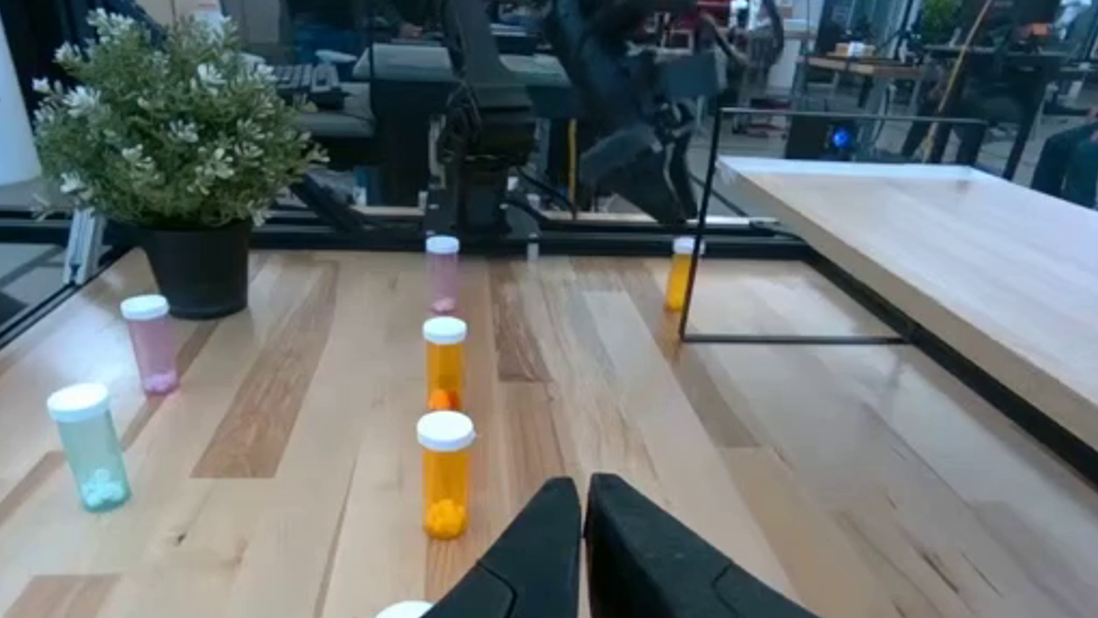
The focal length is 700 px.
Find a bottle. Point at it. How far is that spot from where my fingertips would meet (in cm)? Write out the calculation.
Where the fingertips would meet: at (588, 506), depth ~ 10.9 cm
Bottle: at (80, 403), depth ~ 33.2 cm
Forward = object depth - fingertip depth = 33.2 - 10.9 = 22.3 cm
Right of the fingertips ~ -22.1 cm
Down from the fingertips ~ -1.1 cm
Total distance = sqrt(forward**2 + right**2 + down**2) = sqrt(22.3**2 + (-22.1)**2 + (-1.1)**2) = 31.4 cm
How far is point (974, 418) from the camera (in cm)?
48.8
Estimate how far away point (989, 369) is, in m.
0.235
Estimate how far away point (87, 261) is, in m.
0.634
